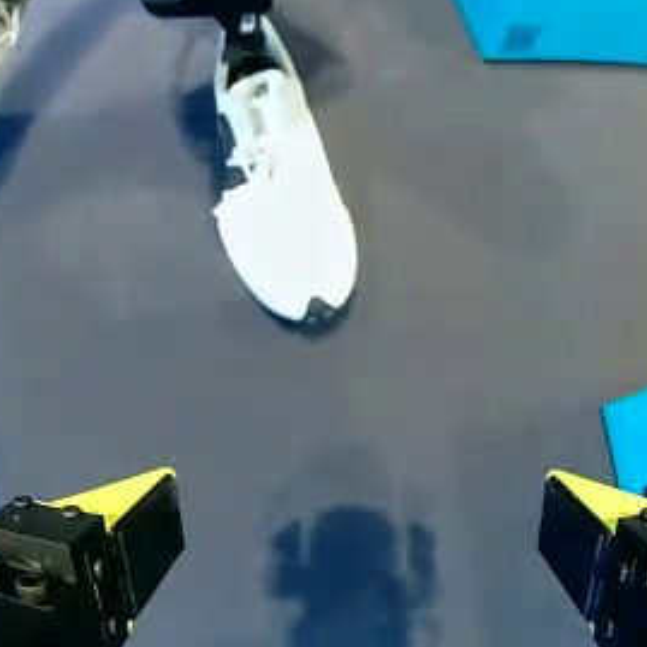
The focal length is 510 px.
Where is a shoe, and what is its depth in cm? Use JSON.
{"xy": [285, 220], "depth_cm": 38.7}
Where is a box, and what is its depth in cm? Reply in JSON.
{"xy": [525, 10], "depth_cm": 47.1}
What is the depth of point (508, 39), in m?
0.52
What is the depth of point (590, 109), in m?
0.53
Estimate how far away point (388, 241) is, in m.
0.46
